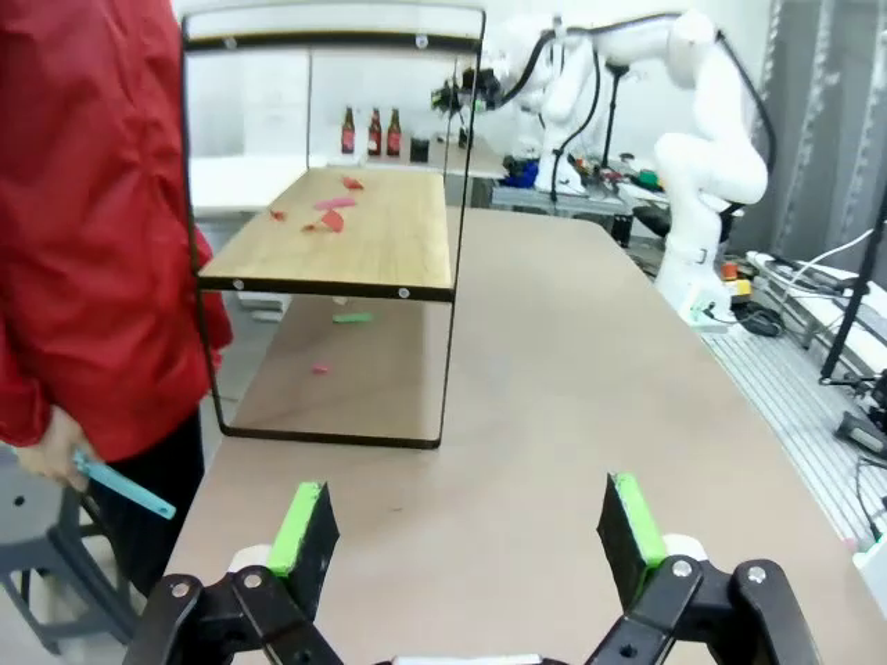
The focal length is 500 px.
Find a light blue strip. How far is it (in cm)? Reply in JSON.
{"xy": [125, 485], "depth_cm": 53.2}
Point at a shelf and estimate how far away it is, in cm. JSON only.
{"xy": [395, 243], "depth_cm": 44.1}
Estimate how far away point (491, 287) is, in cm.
77.2
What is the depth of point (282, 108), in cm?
212.1
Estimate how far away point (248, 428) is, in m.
0.452
